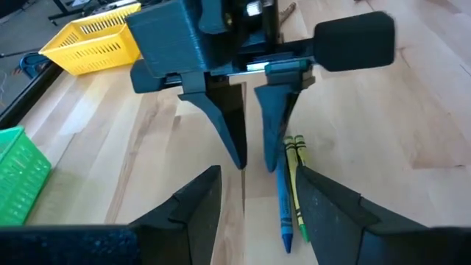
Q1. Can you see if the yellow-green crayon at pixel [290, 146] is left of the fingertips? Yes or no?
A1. no

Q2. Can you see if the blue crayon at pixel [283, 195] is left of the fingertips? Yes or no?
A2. no

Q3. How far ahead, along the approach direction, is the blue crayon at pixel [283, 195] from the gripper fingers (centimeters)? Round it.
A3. About 6 cm, forward only.

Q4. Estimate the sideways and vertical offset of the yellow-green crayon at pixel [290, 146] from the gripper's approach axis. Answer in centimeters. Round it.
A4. You'd move 4 cm right and 3 cm down.

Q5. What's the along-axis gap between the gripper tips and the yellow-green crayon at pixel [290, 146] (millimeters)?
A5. Estimated 98 mm.

